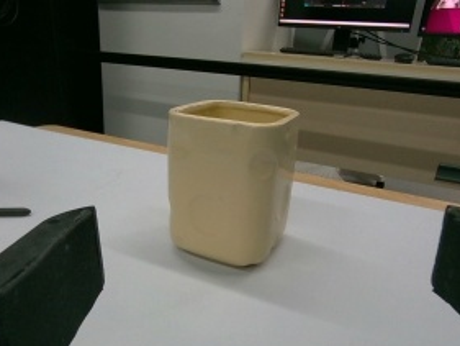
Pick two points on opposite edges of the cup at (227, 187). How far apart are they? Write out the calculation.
True size ≈ 13.4 cm
Edge pixels: (222, 263), (235, 100)
Apparent size = √((235 - 222)² + (263 - 100)²) = 164 px
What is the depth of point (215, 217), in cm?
24.8
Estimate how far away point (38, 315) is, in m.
0.064
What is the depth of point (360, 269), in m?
0.273
